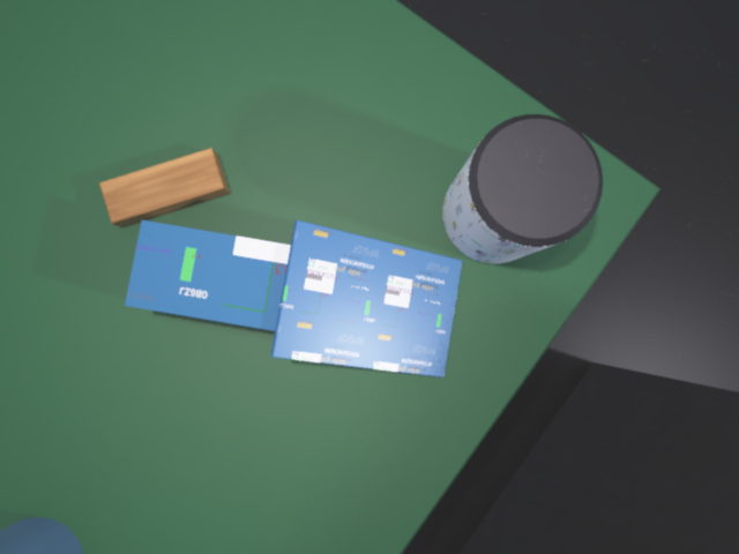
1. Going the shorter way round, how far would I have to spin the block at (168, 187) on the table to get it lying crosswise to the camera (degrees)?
18
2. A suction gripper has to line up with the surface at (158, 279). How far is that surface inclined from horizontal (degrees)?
0
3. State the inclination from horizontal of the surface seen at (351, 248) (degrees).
28
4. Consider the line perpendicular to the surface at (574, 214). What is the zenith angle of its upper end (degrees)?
0
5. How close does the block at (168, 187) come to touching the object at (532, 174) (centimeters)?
15.5
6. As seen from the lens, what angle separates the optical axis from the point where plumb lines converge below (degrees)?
4
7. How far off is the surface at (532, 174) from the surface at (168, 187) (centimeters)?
24.6
